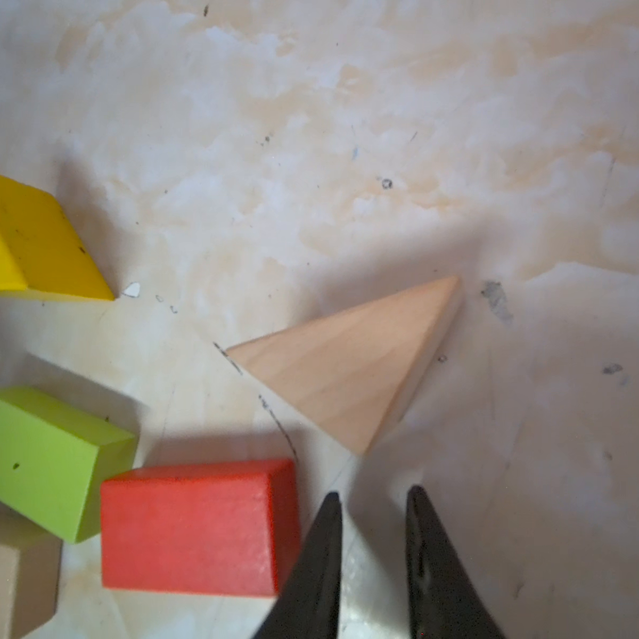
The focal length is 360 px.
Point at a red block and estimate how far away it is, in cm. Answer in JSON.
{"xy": [198, 526], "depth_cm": 9.9}
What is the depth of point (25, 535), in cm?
12.5
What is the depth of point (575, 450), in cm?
8.9
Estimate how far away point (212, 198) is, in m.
0.127
